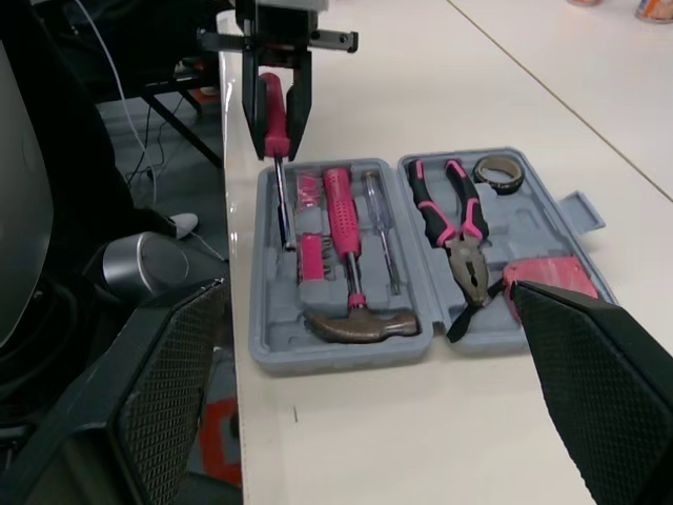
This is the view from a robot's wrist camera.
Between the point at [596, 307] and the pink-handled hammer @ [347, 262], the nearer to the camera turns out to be the point at [596, 307].
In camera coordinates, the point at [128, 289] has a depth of 0.422 m.
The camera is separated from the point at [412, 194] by 0.350 m.
